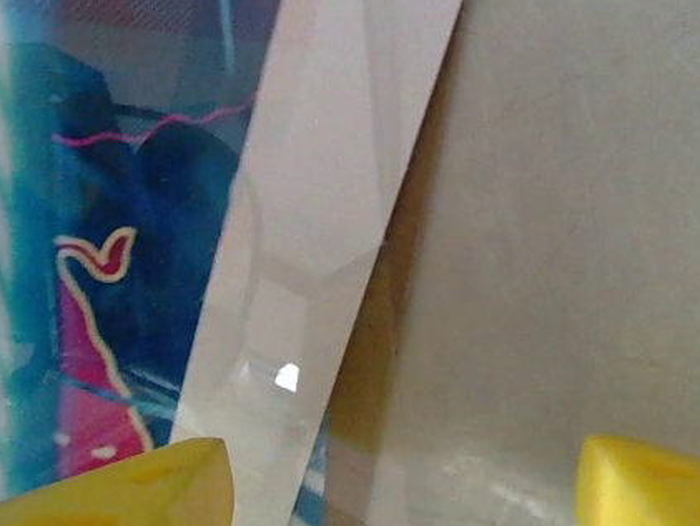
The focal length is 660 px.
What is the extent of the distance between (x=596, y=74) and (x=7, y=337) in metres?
0.11

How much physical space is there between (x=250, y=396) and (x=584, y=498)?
5.4cm

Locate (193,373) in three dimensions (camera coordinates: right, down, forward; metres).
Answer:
(-0.027, 0.019, 0.115)

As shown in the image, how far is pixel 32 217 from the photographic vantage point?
12.0cm

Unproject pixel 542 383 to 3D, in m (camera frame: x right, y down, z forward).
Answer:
(0.029, 0.018, 0.096)

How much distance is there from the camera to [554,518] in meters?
0.10

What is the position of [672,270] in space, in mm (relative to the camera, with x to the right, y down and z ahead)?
(44, 1, 86)

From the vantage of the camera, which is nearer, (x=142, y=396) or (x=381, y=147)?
(x=381, y=147)

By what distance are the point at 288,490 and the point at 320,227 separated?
4.7 cm

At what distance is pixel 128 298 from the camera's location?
116mm

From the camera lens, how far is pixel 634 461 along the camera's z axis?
7.9cm

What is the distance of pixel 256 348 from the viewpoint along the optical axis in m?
0.11

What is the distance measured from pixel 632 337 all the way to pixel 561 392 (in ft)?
0.04

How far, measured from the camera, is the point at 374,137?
0.307 ft

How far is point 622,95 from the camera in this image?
83 mm

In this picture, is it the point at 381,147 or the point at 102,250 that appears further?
the point at 102,250

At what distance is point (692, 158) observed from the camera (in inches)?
3.24

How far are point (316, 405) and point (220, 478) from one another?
0.02 meters

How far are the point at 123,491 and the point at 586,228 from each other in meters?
0.07

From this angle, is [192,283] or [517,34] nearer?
[517,34]

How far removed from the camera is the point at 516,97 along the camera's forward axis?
0.09m
